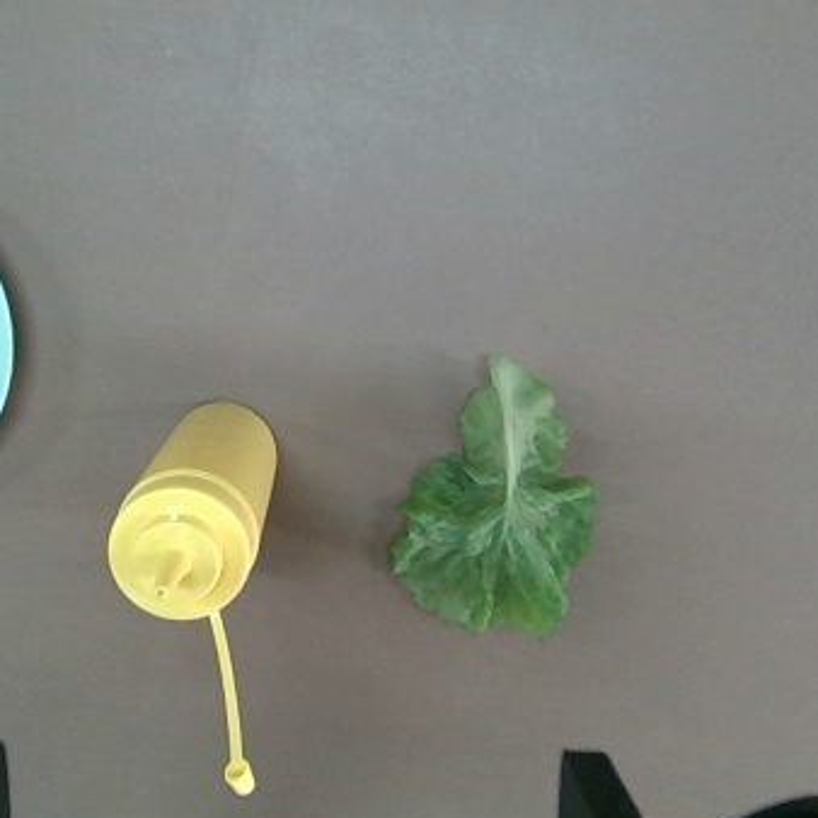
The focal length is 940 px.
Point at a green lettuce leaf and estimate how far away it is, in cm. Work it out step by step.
Position in the image: (497, 536)
Opposite edges: (453, 620), (556, 414)
Size in the image = √((556 − 453)² + (620 − 414)²) = 230 px
Real size ≈ 14.1 cm
Distance from the camera = focal length × real size / size in the image = 940 × 14.1 / 230 = 57.6 cm
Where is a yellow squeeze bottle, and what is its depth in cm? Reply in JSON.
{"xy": [185, 536], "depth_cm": 39.1}
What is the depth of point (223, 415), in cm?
53.2
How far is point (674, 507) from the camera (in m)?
0.56
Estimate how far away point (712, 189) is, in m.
0.52
